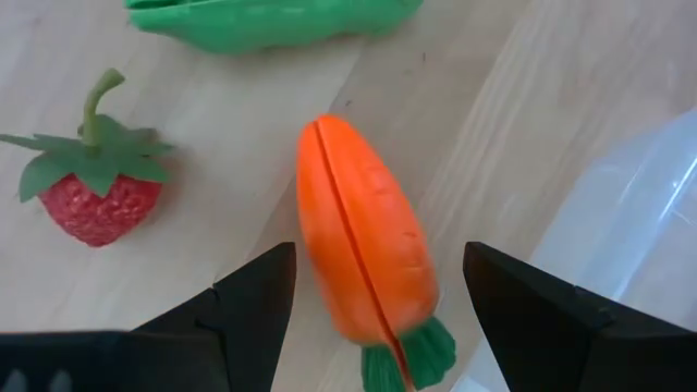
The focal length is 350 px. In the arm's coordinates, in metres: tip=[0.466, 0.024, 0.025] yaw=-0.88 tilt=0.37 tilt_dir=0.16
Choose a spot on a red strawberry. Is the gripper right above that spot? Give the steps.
Red strawberry: pixel (98, 186)
Where the gripper would land: (383, 260)
Gap right in the picture: about -0.077 m
Gap up in the picture: about 0.023 m
Picture right, in the arm's axes = (cos(yaw), sin(yaw)) = (cos(-0.88), sin(-0.88)) = (0.637, -0.771)
Picture up, in the arm's axes = (-sin(yaw), cos(yaw)) = (0.771, 0.637)
Move = gap right * picture right + gap up * picture up = -0.077 * (0.637, -0.771) + 0.023 * (0.771, 0.637) = (-0.031, 0.074) m
New position = tip + move = (0.466, 0.024) + (-0.031, 0.074) = (0.435, 0.098) m
Length of the move = sqrt((-0.031)^2 + 0.074^2) = 0.080 m
Lined up (within 0.02 m)? 0.080 >= 0.02, so no
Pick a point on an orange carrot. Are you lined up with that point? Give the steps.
Orange carrot: pixel (365, 240)
Where the gripper would land: (383, 260)
Gap right in the picture: about -0.009 m
Gap up in the picture: about 0.008 m
Picture right, in the arm's axes = (cos(yaw), sin(yaw)) = (cos(-0.88), sin(-0.88)) = (0.637, -0.771)
Picture up, in the arm's axes = (-sin(yaw), cos(yaw)) = (0.771, 0.637)
Move = gap right * picture right + gap up * picture up = -0.009 * (0.637, -0.771) + 0.008 * (0.771, 0.637) = (0.000, 0.012) m
New position = tip + move = (0.466, 0.024) + (0.000, 0.012) = (0.466, 0.036) m
Length of the move = sqrt(0.000^2 + 0.012^2) = 0.012 m
Lined up (within 0.02 m)? 0.012 < 0.02, so yes
